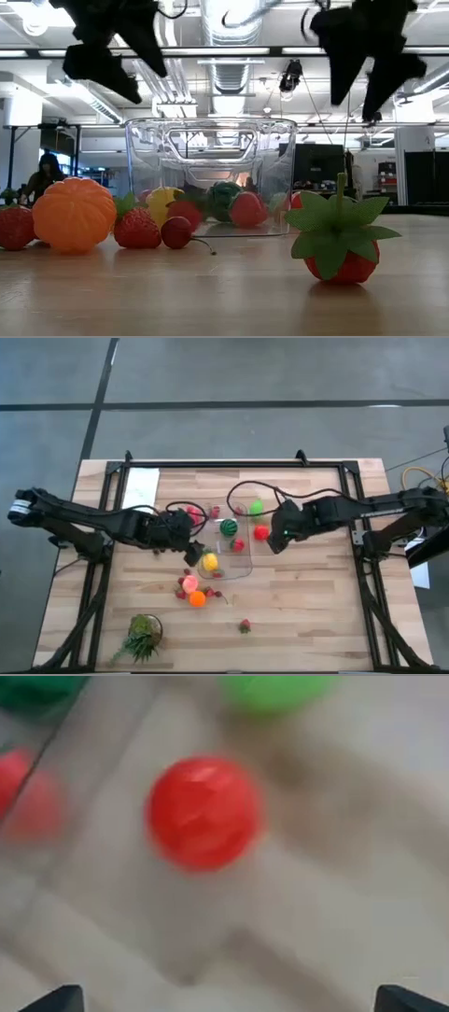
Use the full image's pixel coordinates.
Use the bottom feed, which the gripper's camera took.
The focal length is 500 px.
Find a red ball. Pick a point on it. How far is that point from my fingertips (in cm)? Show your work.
Where the fingertips would meet: pixel (245, 1005), depth ≈ 10.9 cm
Red ball: pixel (205, 811), depth ≈ 21.9 cm
Forward = object depth - fingertip depth = 21.9 - 10.9 = 11.0 cm
Right of the fingertips ≈ -0.7 cm
Down from the fingertips ≈ -6.7 cm
Total distance = √(forward² + right² + down²) = √(11.0² + (-0.7)² + (-6.7)²) = 12.9 cm
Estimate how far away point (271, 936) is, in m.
0.256
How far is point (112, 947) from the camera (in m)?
0.263
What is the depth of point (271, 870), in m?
0.256
